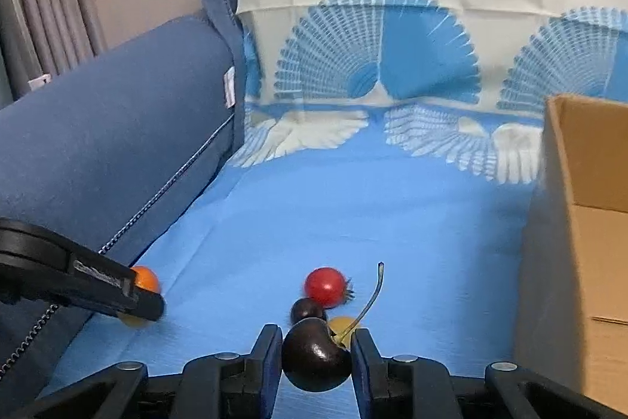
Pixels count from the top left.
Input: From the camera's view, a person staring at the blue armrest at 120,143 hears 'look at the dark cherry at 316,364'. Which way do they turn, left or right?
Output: Right
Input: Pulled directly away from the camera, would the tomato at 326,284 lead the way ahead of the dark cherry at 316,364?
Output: Yes
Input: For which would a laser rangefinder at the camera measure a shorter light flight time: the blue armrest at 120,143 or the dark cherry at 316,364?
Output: The dark cherry
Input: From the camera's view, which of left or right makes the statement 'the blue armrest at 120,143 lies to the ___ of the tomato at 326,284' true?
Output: Left
